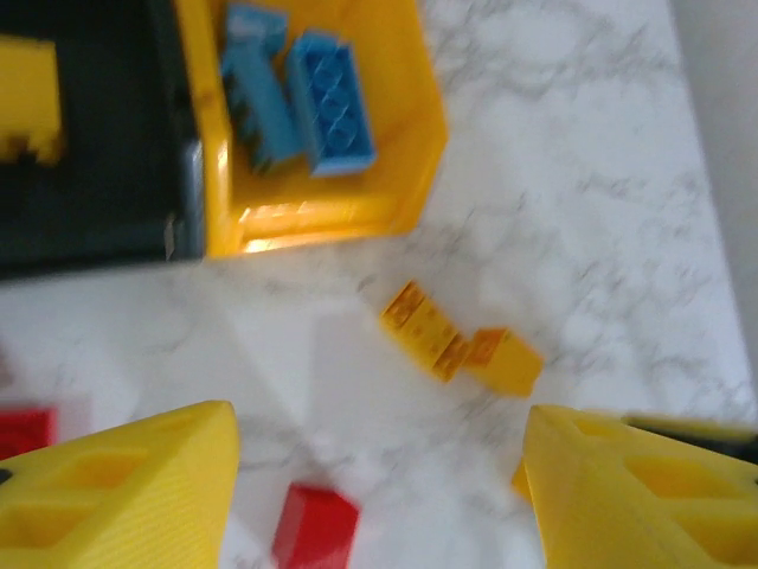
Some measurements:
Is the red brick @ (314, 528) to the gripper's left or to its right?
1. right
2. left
2. left

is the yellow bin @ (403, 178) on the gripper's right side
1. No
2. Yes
2. Yes

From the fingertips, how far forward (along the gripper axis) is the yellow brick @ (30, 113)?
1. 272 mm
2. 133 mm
2. 133 mm

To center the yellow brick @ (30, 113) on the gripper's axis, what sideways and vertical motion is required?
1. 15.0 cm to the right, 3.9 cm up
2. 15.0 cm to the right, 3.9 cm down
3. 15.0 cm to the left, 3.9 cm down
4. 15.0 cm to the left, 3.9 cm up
4. 15.0 cm to the left, 3.9 cm up

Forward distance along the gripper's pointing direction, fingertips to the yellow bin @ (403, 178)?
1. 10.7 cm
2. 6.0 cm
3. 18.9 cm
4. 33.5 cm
3. 18.9 cm

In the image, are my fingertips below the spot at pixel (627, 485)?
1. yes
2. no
2. no

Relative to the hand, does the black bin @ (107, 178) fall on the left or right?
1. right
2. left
2. left

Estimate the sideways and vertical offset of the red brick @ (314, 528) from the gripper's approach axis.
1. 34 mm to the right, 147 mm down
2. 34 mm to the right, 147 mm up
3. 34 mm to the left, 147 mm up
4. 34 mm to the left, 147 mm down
4. 34 mm to the left, 147 mm down

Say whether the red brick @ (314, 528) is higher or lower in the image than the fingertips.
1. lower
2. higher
1. lower

